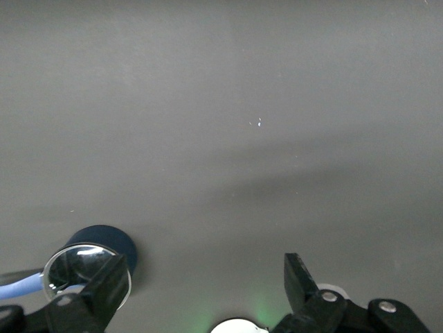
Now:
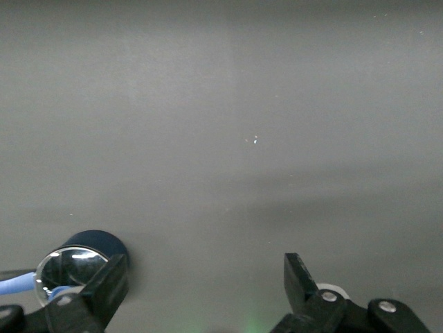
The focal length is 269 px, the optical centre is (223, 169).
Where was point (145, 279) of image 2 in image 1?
[153, 270]
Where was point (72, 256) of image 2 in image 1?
[79, 253]
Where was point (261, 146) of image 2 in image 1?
[265, 128]
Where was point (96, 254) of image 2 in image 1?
[103, 250]
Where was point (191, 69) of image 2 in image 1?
[189, 50]
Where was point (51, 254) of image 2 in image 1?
[57, 254]
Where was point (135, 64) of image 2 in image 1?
[128, 47]
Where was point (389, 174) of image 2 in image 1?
[392, 150]
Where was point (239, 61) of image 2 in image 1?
[239, 40]
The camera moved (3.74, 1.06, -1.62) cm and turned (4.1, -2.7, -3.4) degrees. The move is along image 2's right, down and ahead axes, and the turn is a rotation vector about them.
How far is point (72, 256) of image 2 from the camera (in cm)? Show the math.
Match in image 1: (79, 253)
Lens distortion: small
With the camera's turn undone = (79, 253) rotated by (-4.1, 2.7, 3.4) degrees = (86, 264)
Shift in x = 86 - 72 = 14 px
Pixels from centre = 86 - 223 = -137 px
Depth = (focal length × move right - pixels from centre × move ahead) / shift = (269 × 3.74 - (-137) × (-1.62)) / 14 = (1006.06 - 221.94) / 14 = 784.12 / 14 = 56.0 cm
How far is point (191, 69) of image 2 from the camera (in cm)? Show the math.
Match in image 1: (189, 50)
Lens distortion: small
With the camera's turn undone = (189, 50) rotated by (-4.1, 2.7, 3.4) degrees = (209, 71)
Shift in x = 209 - 191 = 18 px
Pixels from centre = 209 - 223 = -14 px
Depth = (focal length × move right - pixels from centre × move ahead) / shift = (269 × 3.74 - (-14) × (-1.62)) / 18 = (1006.06 - 22.68) / 18 = 983.38 / 18 = 54.6 cm
